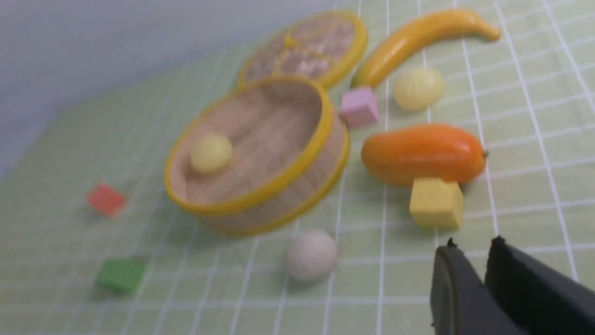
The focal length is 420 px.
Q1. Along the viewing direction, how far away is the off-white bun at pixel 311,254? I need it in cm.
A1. 38.6

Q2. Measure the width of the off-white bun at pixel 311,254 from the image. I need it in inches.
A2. 1.9

